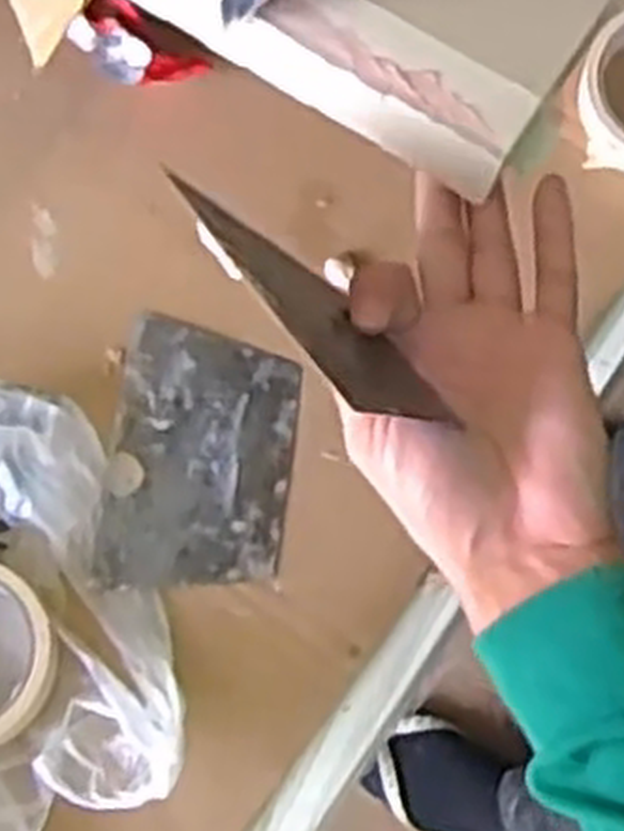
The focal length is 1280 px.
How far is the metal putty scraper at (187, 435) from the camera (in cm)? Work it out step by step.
Edges: (205, 327), (163, 591)
Real size ~ 14.0 cm
Size in the image = sqrt((205 - 163)**2 + (591 - 327)**2) = 267 px
Distance from the camera = focal length * real size / size in the image = 1280 * 14.0 / 267 = 67.1 cm
